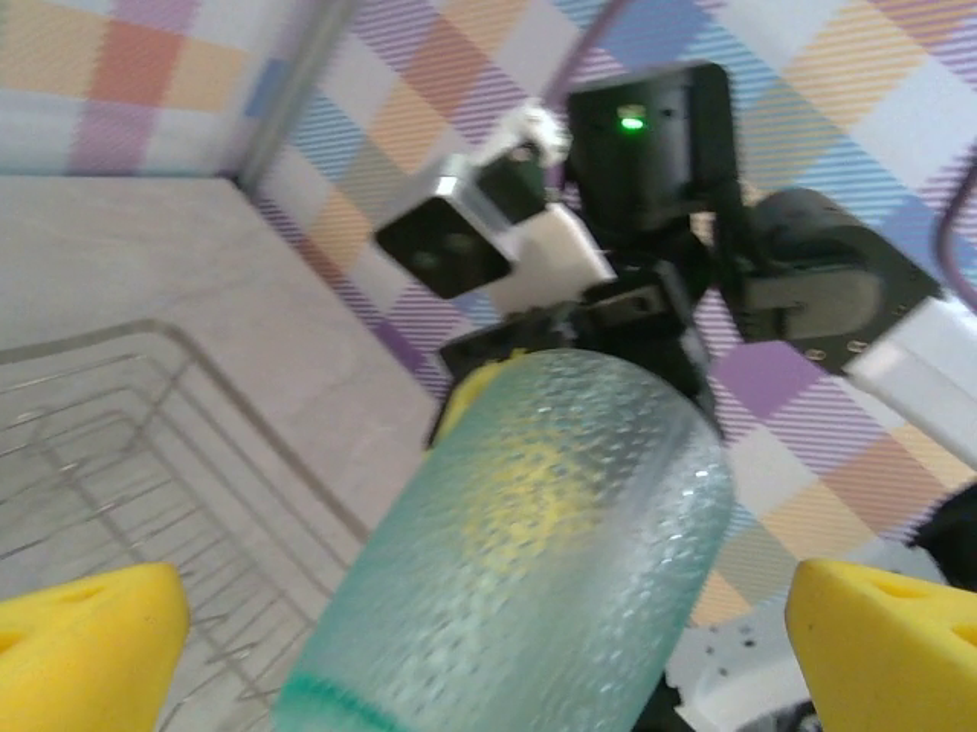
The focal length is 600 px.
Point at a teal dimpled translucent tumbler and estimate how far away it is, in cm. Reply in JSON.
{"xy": [521, 595], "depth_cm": 10.5}
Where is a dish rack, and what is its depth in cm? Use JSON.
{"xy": [138, 458], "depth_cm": 46.8}
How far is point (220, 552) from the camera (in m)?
0.458
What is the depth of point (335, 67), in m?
0.791
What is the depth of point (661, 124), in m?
0.241
